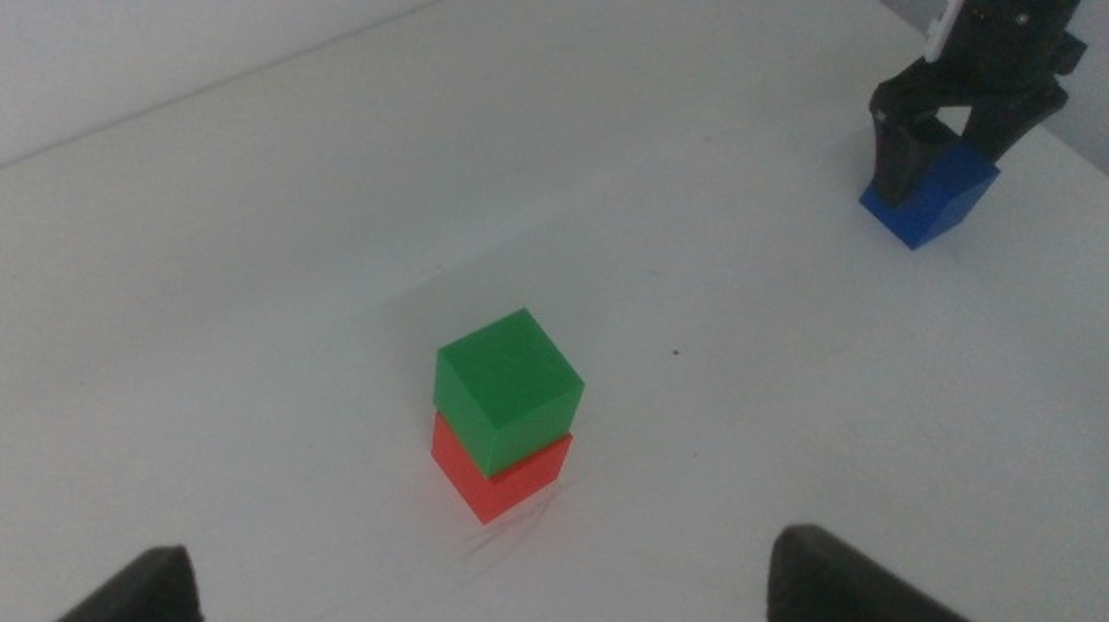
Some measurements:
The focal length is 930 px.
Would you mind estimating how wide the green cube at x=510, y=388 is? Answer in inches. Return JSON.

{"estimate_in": 2.5}

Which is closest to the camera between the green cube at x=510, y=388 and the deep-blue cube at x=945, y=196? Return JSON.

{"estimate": "green cube"}

